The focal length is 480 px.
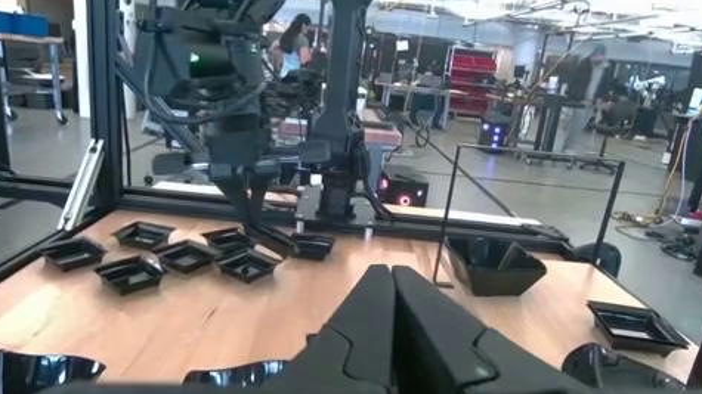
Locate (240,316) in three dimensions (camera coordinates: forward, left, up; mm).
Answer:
(448, 105, -113)

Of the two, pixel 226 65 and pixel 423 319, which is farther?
pixel 226 65

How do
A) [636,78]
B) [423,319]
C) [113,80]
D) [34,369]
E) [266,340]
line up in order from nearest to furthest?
[423,319]
[34,369]
[266,340]
[113,80]
[636,78]

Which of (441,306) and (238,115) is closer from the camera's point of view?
(441,306)

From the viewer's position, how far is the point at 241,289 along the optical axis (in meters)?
0.499

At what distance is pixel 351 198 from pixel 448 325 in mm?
656

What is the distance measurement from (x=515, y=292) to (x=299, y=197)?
353 mm

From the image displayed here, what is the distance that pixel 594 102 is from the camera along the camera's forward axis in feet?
14.036

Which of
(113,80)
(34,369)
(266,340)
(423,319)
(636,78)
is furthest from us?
(636,78)

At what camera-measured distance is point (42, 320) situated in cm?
40.2

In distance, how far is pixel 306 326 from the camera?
17.38 inches

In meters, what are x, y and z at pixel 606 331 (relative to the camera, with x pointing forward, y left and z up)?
(0.467, -0.251, -0.132)

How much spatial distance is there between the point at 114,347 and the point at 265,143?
0.231m

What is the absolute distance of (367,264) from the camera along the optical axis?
0.598 m

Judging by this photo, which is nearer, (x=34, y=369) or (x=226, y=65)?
(x=34, y=369)

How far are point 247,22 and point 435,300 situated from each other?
0.419 metres

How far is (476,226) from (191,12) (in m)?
0.523

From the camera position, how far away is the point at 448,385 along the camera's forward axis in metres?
0.065

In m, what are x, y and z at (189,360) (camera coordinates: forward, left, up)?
(0.370, 0.127, -0.129)

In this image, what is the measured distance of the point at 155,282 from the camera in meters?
0.489

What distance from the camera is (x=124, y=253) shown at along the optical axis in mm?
565

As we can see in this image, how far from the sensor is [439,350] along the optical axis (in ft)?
0.226

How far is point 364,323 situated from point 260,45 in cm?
43.4
